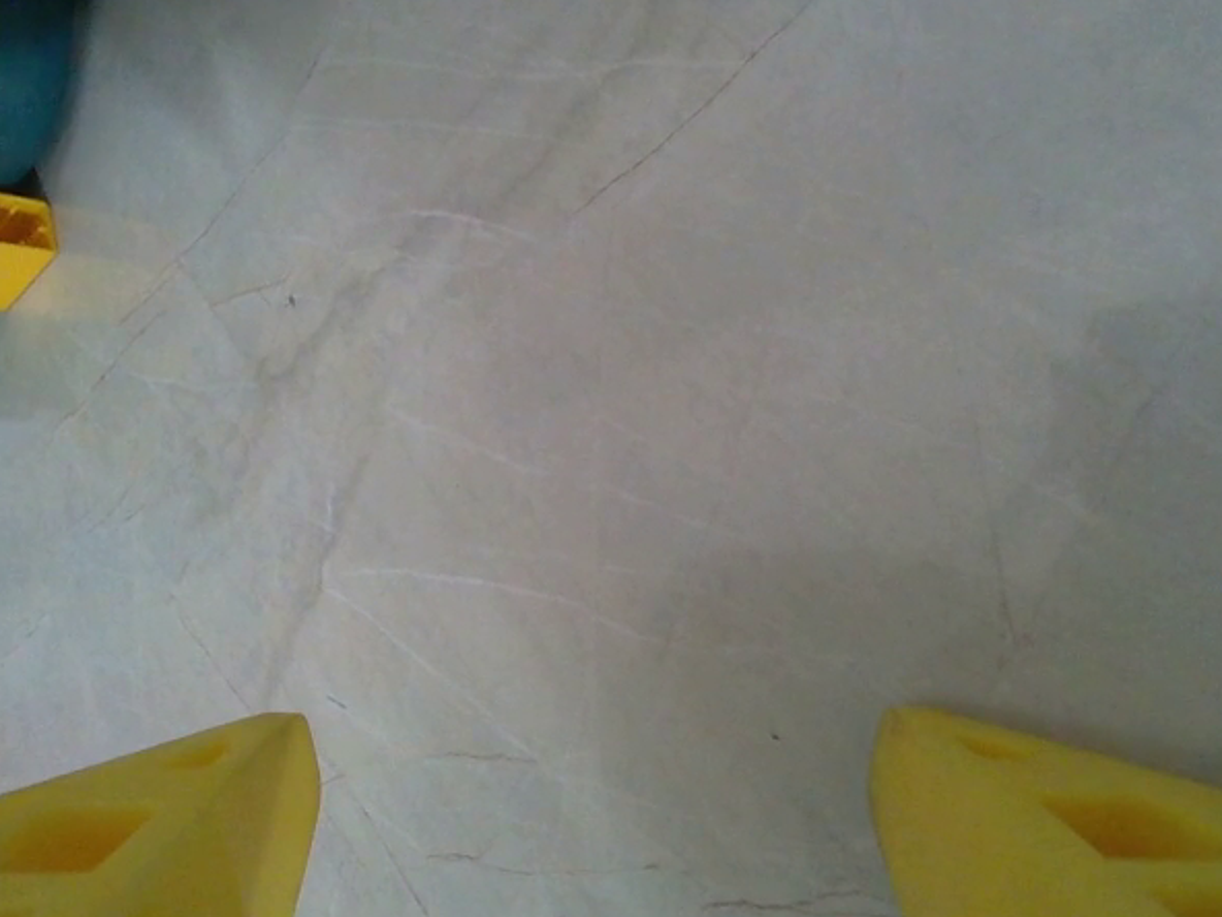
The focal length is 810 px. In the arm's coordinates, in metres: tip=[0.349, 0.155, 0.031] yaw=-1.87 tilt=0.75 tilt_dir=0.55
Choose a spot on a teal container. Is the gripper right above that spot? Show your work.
Teal container: at (3, 5)
Where the gripper would land: (676, 707)
Error right in the picture ≈ -0.156 m
Error up in the picture ≈ 0.137 m
Picture right, in the arm's axes = (cos(yaw), sin(yaw)) = (cos(-1.87), sin(-1.87)) = (-0.295, -0.956)
Picture up, in the arm's axes = (-sin(yaw), cos(yaw)) = (0.956, -0.295)
Move = error right × picture right + error up × picture up = -0.156 × (-0.295, -0.956) + 0.137 × (0.956, -0.295) = (0.177, 0.109) m
New position = tip + move = (0.349, 0.155) + (0.177, 0.109) = (0.526, 0.264) m
Distance to move = √(0.177² + 0.109²) = 0.208 m
Lined up (within 0.02 m)? 0.208 ≥ 0.02, so no
